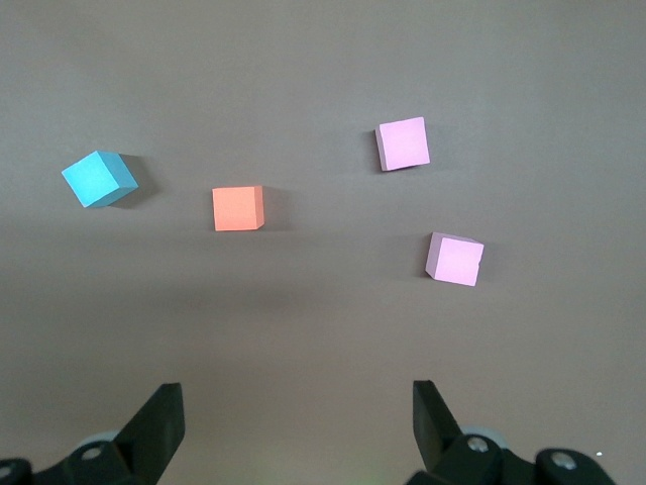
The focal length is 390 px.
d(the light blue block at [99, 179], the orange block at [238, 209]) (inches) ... 7.9
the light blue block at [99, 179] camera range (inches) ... 21.4
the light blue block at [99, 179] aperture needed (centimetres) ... 7.9
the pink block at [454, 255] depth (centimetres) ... 54.9
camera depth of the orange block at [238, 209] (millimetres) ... 545
